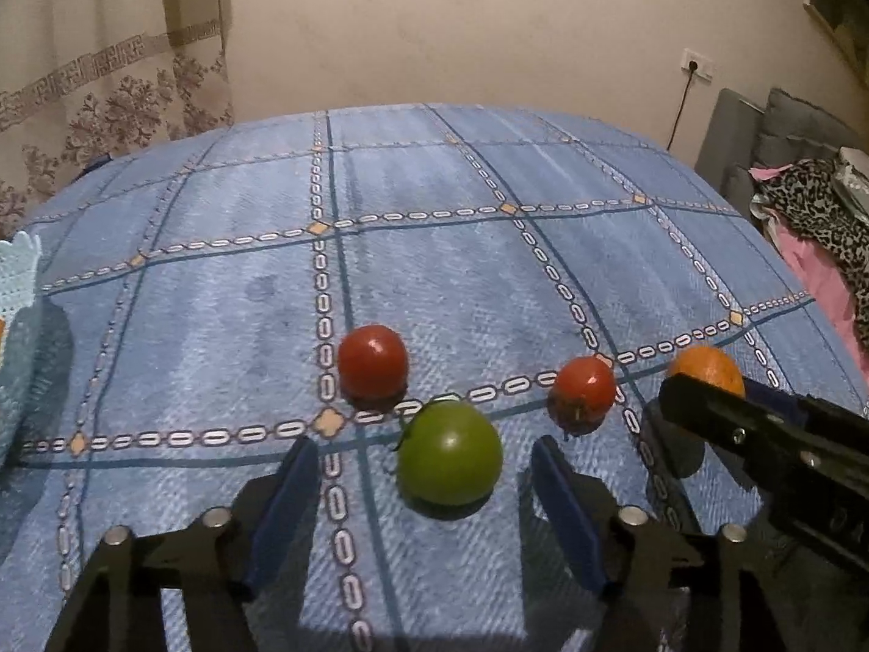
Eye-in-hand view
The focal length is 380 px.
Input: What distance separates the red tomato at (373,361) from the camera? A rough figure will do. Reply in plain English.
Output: It's roughly 13 centimeters from the lens.
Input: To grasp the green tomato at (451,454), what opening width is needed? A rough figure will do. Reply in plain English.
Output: 3 centimeters, roughly.
